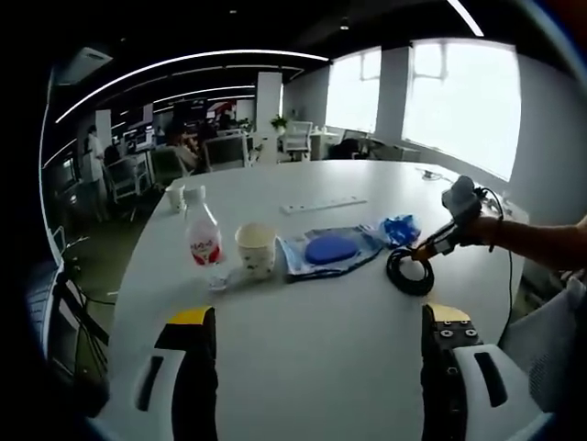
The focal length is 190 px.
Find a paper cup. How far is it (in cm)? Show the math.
Position in the image: (255, 238)
Edges: (255, 223), (255, 278)
Apparent size = 278 − 223 = 55 px
Physical size ≈ 9.4 cm
Distance = focal length × physical size ÷ apparent size = 190 × 9.4 ÷ 55 = 32.5 cm
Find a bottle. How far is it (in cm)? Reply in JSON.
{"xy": [204, 238], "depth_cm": 23.6}
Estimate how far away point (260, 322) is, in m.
0.25
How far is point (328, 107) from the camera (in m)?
3.87
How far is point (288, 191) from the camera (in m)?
0.68
